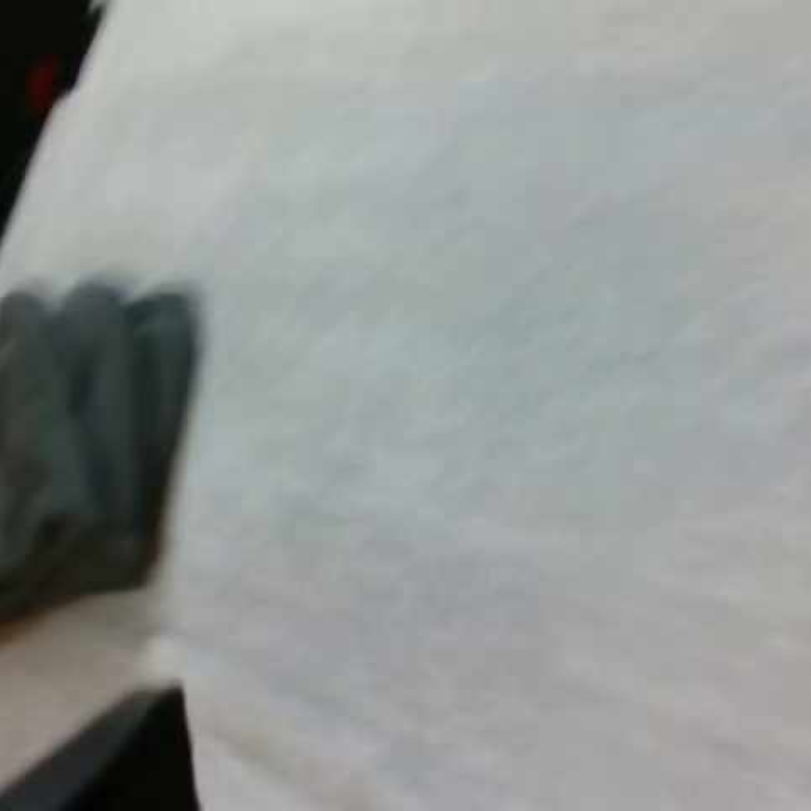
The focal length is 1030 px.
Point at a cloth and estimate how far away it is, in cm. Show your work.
Position in the image: (46, 448)
Edges: (56, 311), (56, 605)
Size in pixels = 605 - 311 = 294 px
Physical size ≈ 15.1 cm
Depth = focal length · physical size / size in pixels = 1030 · 15.1 / 294 = 52.9 cm
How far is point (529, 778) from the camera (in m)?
0.365
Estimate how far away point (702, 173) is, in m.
0.385
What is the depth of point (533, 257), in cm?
42.3
